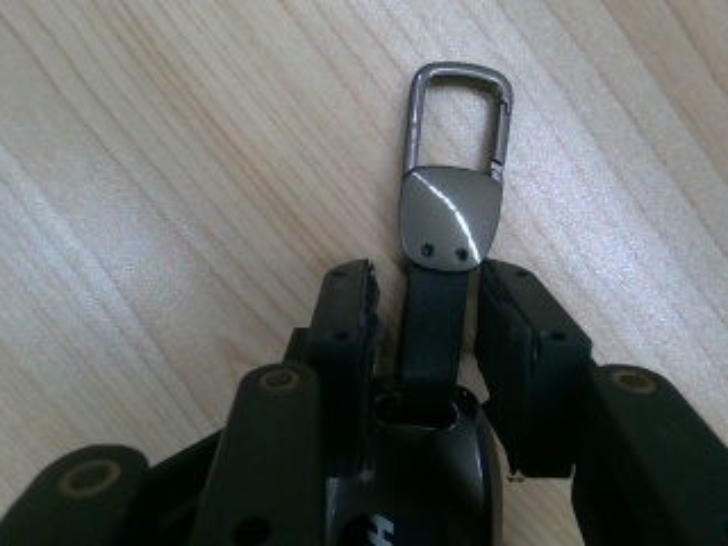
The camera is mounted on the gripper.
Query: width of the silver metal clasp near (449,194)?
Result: About 2.0 centimeters.
